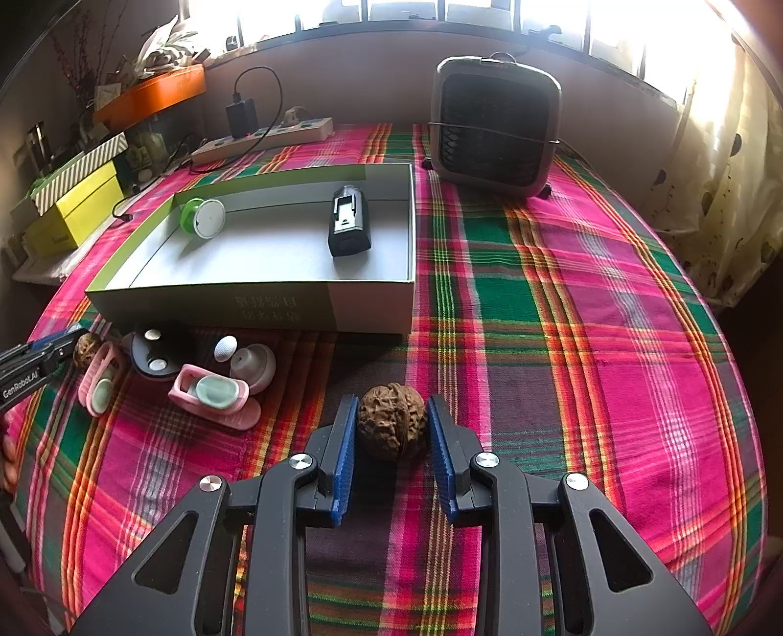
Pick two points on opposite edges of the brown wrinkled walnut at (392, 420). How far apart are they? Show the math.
Actual span ~ 3.0 cm
Opposite edges: (392, 382), (392, 461)
Apparent span = 461 - 382 = 79 px
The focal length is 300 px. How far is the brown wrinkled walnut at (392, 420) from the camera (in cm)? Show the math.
Distance from the camera = focal length * actual span / apparent span = 300 * 3.0 / 79 = 11.4 cm
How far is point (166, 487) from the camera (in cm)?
10.0
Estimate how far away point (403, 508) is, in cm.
10.2
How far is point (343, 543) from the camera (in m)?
0.093
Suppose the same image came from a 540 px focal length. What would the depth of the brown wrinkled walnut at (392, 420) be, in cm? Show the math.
Distance from the camera = focal length * actual span / apparent span = 540 * 3.0 / 79 = 20.5 cm
